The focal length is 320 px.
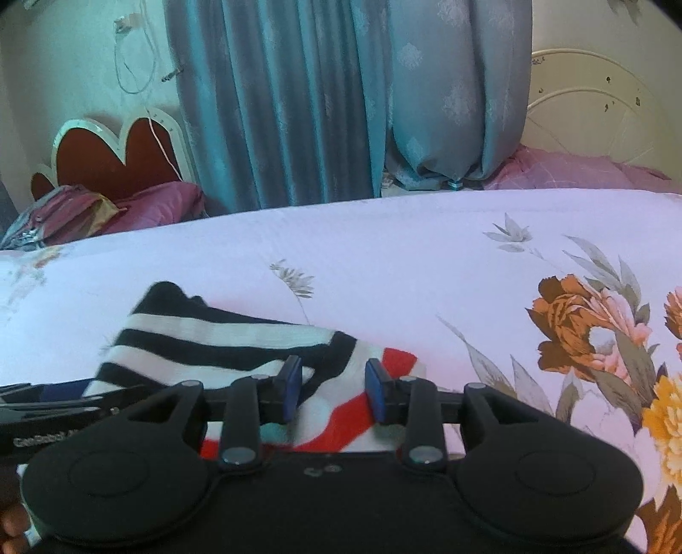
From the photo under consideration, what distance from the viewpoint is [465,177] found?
1182 millimetres

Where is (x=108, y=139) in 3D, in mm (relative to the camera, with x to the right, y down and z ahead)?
(-1197, -796, 1213)

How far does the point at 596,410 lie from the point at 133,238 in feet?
1.851

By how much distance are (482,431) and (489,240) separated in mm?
266

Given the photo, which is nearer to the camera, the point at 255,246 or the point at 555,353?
the point at 555,353

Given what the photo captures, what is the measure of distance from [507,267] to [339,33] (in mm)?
1219

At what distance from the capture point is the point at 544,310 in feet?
0.693

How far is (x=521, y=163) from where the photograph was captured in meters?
1.090

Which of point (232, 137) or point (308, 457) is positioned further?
point (232, 137)

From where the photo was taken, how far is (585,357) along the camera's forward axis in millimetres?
172

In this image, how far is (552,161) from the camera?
1.060 metres

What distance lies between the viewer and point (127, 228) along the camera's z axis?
1160 mm

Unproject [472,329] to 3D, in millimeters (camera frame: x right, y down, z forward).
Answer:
(98, 28, 212)

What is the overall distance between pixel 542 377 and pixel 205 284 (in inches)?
11.60

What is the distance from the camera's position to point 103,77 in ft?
3.357

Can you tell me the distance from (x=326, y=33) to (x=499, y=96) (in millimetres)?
720

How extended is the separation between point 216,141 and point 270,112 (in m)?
0.276

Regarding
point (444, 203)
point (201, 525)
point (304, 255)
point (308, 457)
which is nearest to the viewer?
point (201, 525)

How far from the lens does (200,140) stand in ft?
4.076

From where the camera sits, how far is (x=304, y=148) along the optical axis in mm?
1254

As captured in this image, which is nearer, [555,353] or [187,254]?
[555,353]

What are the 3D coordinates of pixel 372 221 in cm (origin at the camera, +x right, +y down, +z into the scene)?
(4.0, -7.5, 33.7)

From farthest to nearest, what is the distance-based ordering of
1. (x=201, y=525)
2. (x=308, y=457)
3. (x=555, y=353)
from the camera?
(x=555, y=353) > (x=308, y=457) > (x=201, y=525)
